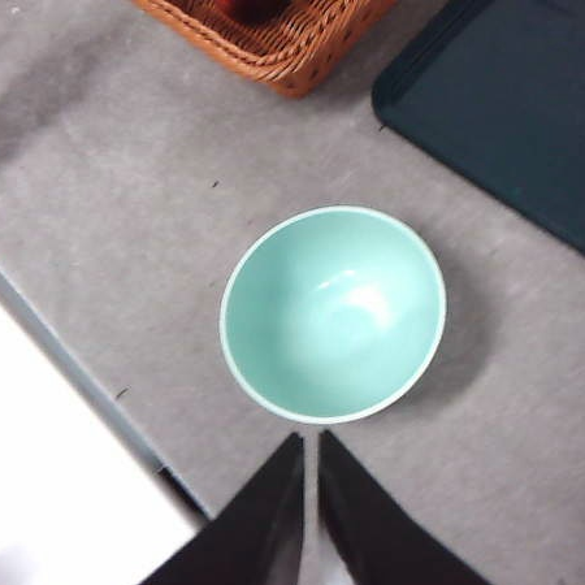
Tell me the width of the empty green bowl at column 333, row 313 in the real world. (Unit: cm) It's about 12.0 centimeters across.
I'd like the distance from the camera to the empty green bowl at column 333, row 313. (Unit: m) Looks like 0.359 meters.
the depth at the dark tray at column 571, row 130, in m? I'd say 0.364 meters.
